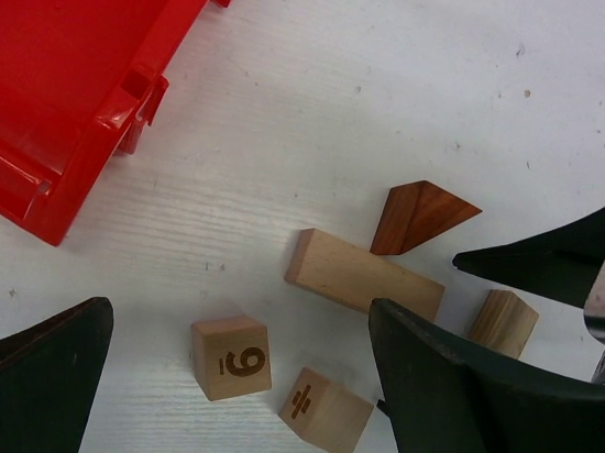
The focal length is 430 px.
Input: For the pale slab at (363, 274) to stay on its side of the gripper but get farther away, must it move left or right in the camera's view?
Output: Right.
Input: If a divider were set up midway between the pale slab at (363, 274) and the small block at (502, 323), which compartment would the pale slab at (363, 274) end up in, from the camera's view: right or left?
Output: Left.
Input: Moving sideways, through which edge could the reddish-brown wedge at (419, 216) leave the frame after the shorter trip: right or left?
Output: Right.
